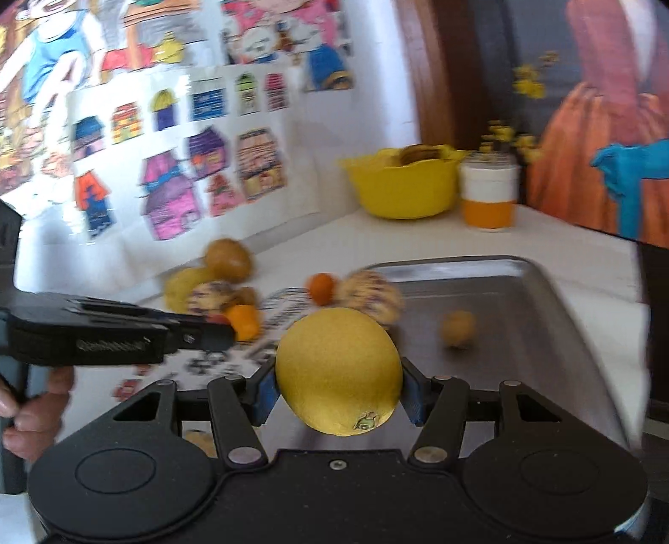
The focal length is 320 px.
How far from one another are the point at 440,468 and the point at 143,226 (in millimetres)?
380

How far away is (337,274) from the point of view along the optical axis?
35.1cm

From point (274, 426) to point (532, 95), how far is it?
38.3 centimetres

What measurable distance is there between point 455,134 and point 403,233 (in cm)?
24.2

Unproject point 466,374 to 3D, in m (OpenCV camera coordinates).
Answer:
(0.088, 0.067, 0.189)

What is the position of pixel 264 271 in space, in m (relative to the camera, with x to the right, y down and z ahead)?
(-0.087, -0.001, 0.390)

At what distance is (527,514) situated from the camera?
3.3 centimetres

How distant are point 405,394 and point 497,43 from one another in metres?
0.742

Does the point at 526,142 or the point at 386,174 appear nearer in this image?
the point at 526,142

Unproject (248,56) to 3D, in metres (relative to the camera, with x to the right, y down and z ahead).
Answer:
(-0.120, -0.301, 0.356)

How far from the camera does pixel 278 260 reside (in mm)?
412

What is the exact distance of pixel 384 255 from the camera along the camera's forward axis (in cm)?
37.7

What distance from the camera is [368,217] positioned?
1.679ft

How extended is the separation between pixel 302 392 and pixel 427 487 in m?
0.065

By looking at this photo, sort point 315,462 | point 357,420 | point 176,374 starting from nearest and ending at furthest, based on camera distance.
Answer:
point 315,462 < point 357,420 < point 176,374

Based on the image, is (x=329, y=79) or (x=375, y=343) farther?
(x=329, y=79)

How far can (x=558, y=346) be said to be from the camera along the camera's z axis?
182 millimetres

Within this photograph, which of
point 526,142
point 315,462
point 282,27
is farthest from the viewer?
point 282,27

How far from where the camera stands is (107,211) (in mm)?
289

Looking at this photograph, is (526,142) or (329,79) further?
(329,79)

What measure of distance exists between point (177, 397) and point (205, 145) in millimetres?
353

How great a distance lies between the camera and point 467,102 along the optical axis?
0.525 m

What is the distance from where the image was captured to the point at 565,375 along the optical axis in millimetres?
158
